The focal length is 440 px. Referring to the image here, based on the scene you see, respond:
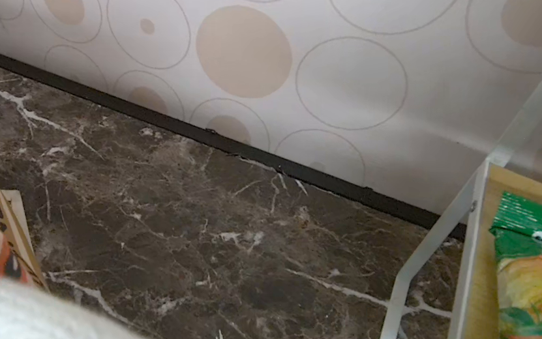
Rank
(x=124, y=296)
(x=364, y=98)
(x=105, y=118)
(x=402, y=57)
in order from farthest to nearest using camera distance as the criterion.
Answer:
(x=105, y=118), (x=364, y=98), (x=402, y=57), (x=124, y=296)

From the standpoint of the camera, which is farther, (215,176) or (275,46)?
(215,176)

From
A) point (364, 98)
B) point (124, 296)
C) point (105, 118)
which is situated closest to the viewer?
point (124, 296)

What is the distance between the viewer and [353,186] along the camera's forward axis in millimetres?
516

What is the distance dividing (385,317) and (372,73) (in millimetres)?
209

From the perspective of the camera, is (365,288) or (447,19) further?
(365,288)

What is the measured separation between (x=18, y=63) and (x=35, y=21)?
0.074 meters

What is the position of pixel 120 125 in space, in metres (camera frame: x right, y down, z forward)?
(-0.182, -0.050, 0.499)

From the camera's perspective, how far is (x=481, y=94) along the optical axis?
428 mm

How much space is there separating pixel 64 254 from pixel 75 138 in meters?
0.140

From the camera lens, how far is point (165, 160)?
0.481 m

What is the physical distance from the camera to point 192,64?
48.6cm

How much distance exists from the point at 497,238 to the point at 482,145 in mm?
211

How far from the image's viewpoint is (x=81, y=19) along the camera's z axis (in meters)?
0.482

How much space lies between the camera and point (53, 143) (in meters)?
0.466

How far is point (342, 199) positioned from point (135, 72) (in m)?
0.279

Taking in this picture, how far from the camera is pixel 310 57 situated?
44.5 centimetres

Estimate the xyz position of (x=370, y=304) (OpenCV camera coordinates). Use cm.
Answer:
(8.5, 11.4, 43.0)

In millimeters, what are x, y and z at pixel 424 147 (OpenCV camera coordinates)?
(148, -22, 482)

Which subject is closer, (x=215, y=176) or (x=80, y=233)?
(x=80, y=233)

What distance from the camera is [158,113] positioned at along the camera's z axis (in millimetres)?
538

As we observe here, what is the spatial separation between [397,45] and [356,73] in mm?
45

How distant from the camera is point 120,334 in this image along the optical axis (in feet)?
0.272
